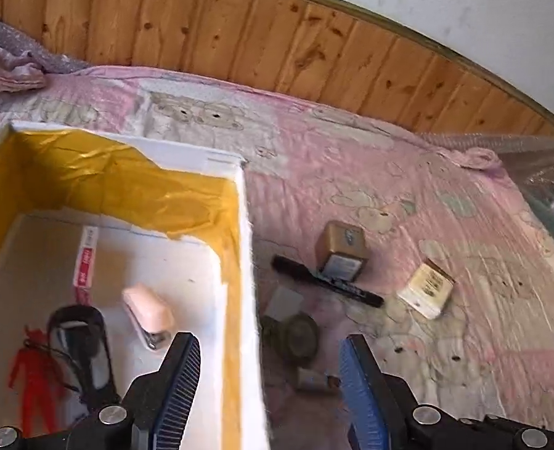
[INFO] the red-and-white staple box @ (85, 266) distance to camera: 29.2 centimeters.
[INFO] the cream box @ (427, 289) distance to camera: 43.4 centimeters.
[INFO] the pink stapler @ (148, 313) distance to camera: 28.4 centimeters.
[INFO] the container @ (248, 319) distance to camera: 21.8 centimeters.
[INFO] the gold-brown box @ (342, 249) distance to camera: 40.3 centimeters.
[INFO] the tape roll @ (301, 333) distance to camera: 34.2 centimeters.
